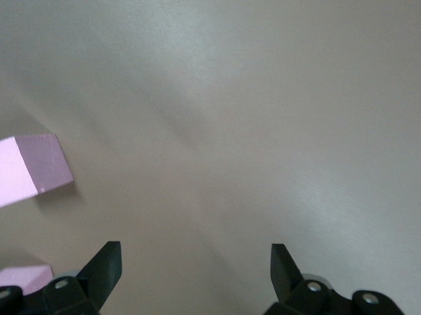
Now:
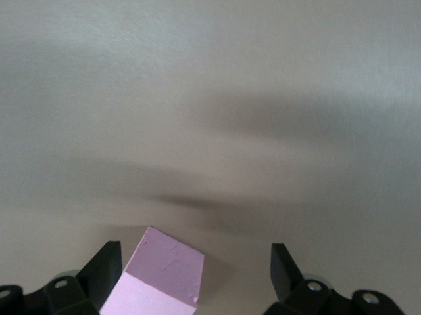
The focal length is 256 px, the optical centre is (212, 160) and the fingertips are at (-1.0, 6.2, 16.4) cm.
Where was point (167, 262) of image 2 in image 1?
[45, 160]
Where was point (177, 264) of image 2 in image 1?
[51, 166]
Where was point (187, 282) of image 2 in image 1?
[47, 179]
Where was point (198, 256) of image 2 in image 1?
[68, 176]
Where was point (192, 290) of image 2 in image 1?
[46, 184]
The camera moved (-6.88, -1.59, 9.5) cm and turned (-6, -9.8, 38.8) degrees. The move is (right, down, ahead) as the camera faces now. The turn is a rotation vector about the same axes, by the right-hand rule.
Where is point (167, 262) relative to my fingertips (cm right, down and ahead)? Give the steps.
Same point in image 1: (45, 160)
Lens distortion: small
Without the rotation = (45, 160) rotated by (6, 9.8, -38.8) degrees = (125, 218)
Parallax in y = 218 - 262 = -44 px
Pixels from centre = 218 - 160 = 58 px
Depth = (focal length * move down - pixels from centre * move ahead) / parallax = (256 * (-1.59) - 58 * 9.5) / (-44) = (-407.04 - 551) / (-44) = -958.04 / (-44) = 21.8 cm
Right of the camera = (x - centre x) * depth / focal length = (167 - 212) * 21.8 / 256 = -3.8 cm
Down from the camera = (y - centre y) * depth / focal length = (262 - 160) * 21.8 / 256 = 8.7 cm
From the fingertips = (right, down, depth) - fingertips = (-3.8, 8.7, 21.8) - (-1.0, 6.2, 16.4) = (-2.8, 2.5, 5.4) cm
Between the fingers? no
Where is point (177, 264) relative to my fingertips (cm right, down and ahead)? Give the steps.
Same point in image 1: (51, 166)
Lens distortion: small
Without the rotation = (51, 166) rotated by (6, 9.8, -38.8) degrees = (132, 219)
Parallax in x = 132 - 177 = -45 px
Pixels from centre = 132 - 212 = -80 px
Depth = (focal length * move right - pixels from centre * move ahead) / parallax = (256 * (-6.88) - (-80) * 9.5) / (-45) = (-1761.28 - (-760)) / (-45) = -1001.28 / (-45) = 22.3 cm
Right of the camera = (x - centre x) * depth / focal length = (177 - 212) * 22.3 / 256 = -3.0 cm
Down from the camera = (y - centre y) * depth / focal length = (264 - 160) * 22.3 / 256 = 9.1 cm
From the fingertips = (right, down, depth) - fingertips = (-3.0, 9.1, 22.3) - (-1.0, 6.2, 16.4) = (-2.0, 2.9, 5.9) cm
Between the fingers? no
